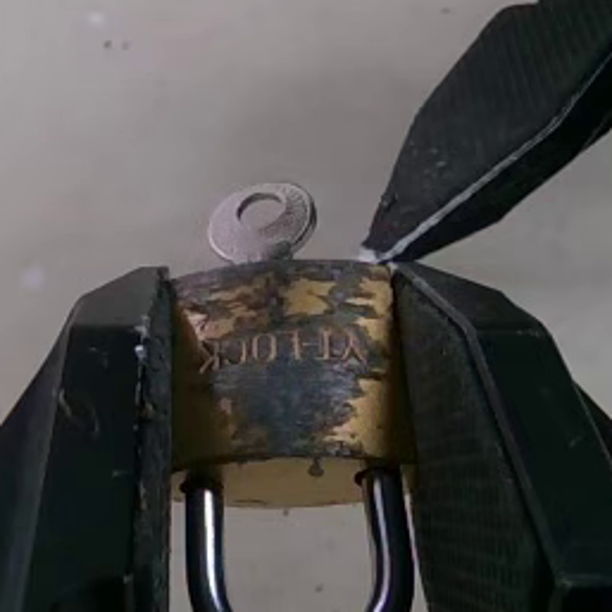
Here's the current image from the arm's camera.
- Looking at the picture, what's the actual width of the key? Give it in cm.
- approximately 1.3 cm
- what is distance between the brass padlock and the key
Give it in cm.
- approximately 2.3 cm
